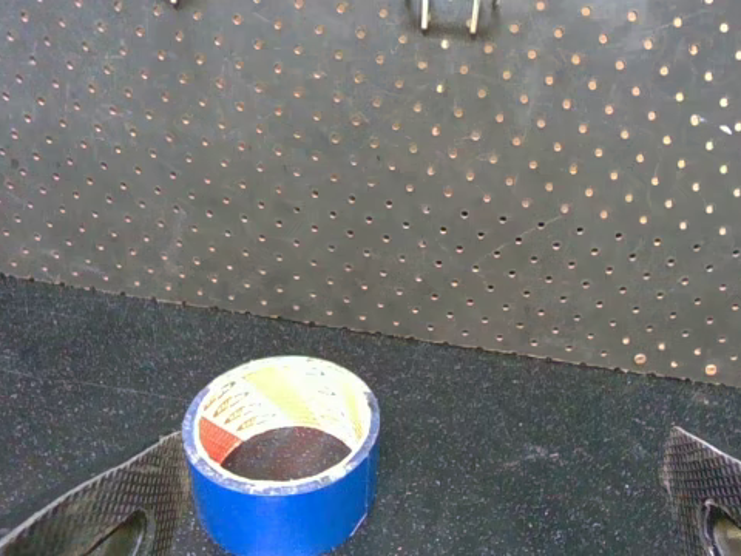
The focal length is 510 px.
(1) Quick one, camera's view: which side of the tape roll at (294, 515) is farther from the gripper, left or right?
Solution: left
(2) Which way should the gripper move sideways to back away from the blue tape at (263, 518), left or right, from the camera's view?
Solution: right
